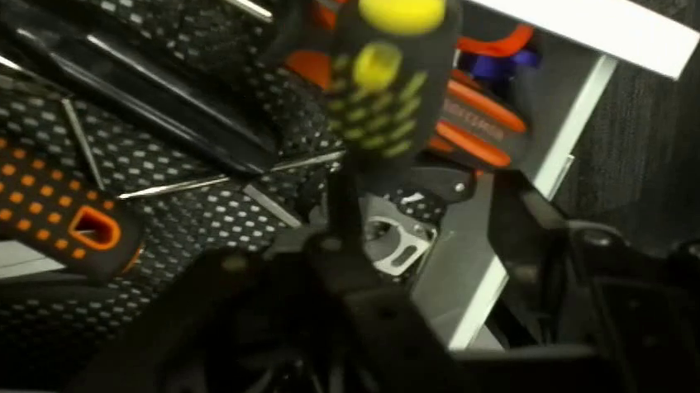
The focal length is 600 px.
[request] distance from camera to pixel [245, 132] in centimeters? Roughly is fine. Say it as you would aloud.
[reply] twenty-four centimetres
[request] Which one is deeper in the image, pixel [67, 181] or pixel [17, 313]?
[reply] pixel [17, 313]
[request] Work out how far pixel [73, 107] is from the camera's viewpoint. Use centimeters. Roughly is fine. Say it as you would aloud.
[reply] twenty-four centimetres
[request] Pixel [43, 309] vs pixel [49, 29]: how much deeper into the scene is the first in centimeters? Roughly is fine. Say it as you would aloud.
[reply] eight centimetres
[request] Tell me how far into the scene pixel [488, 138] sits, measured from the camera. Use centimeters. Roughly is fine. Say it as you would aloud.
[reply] twenty-seven centimetres
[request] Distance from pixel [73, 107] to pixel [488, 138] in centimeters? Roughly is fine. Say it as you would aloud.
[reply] seventeen centimetres
